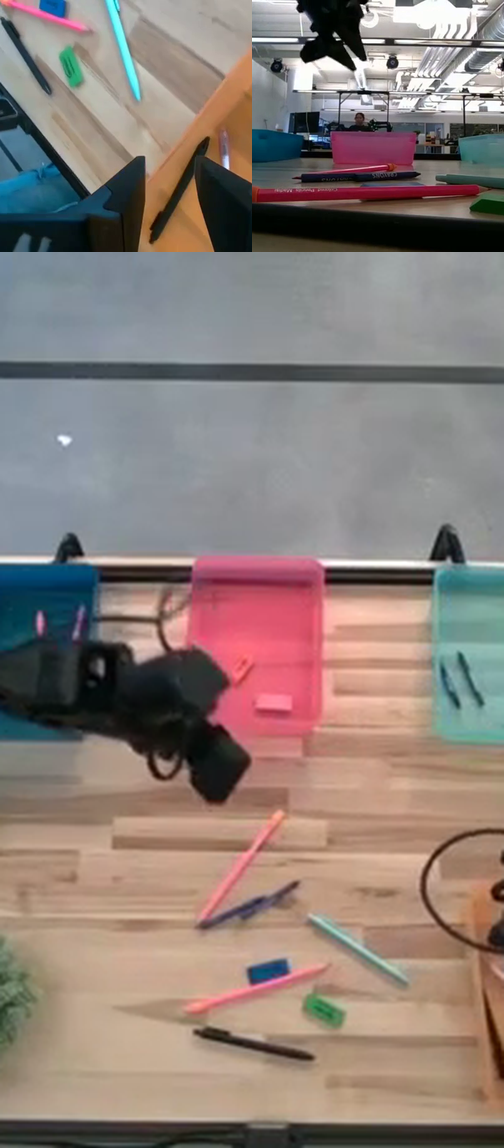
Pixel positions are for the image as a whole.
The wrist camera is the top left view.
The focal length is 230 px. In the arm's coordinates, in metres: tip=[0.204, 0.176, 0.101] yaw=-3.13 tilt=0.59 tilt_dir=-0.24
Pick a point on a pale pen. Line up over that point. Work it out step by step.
Pale pen: at (224, 151)
Spot straight below the gripper: (232, 125)
Error right in the picture ≈ -0.003 m
Error up in the picture ≈ -0.024 m
Picture right, in the arm's axes = (cos(yaw), sin(yaw)) = (cos(-3.13), sin(-3.13)) = (-1.000, -0.012)
Picture up, in the arm's axes = (-sin(yaw), cos(yaw)) = (0.012, -1.000)
Move = error right × picture right + error up × picture up = -0.003 × (-1.000, -0.012) + (-0.024) × (0.012, -1.000) = (0.003, 0.024) m
Goal = tip + move = (0.204, 0.176) + (0.003, 0.024) = (0.207, 0.200) m
Length of the move = √(0.003² + 0.024²) = 0.024 m
Lined up already (within 0.02 m)? 0.024 ≥ 0.02, so no
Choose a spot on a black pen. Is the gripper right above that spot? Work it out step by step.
Black pen: at (179, 189)
Spot straight below the gripper: (232, 125)
Error right in the picture ≈ -0.046 m
Error up in the picture ≈ -0.071 m
Picture right, in the arm's axes = (cos(yaw), sin(yaw)) = (cos(-3.13), sin(-3.13)) = (-1.000, -0.012)
Picture up, in the arm's axes = (-sin(yaw), cos(yaw)) = (0.012, -1.000)
Move = error right × picture right + error up × picture up = -0.046 × (-1.000, -0.012) + (-0.071) × (0.012, -1.000) = (0.045, 0.072) m
Goal = tip + move = (0.204, 0.176) + (0.045, 0.072) = (0.249, 0.248) m
Length of the move = √(0.045² + 0.072²) = 0.085 m
Lined up (within 0.02 m)? 0.085 ≥ 0.02, so no
